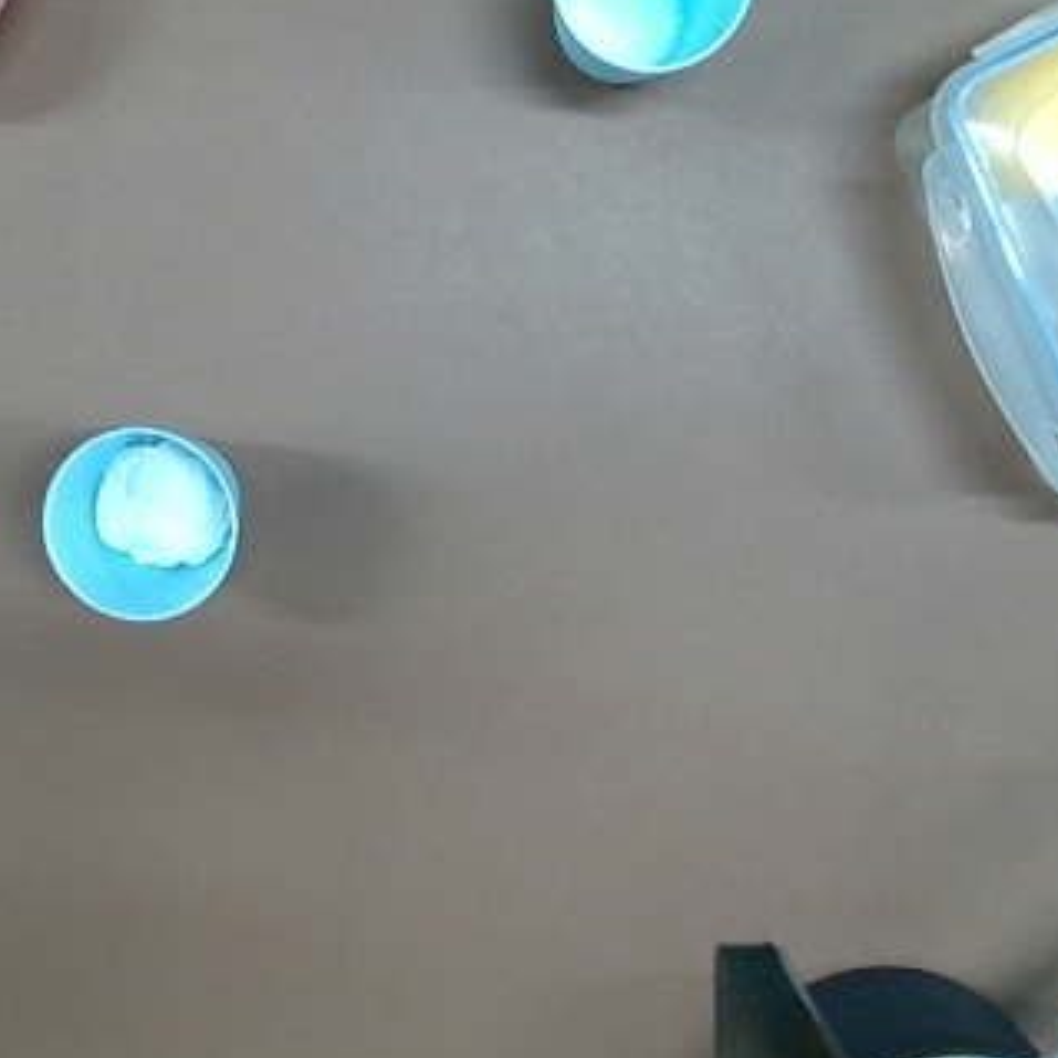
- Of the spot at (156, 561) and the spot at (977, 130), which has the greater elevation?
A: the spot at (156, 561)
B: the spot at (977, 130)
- B
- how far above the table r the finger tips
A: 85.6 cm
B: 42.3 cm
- B
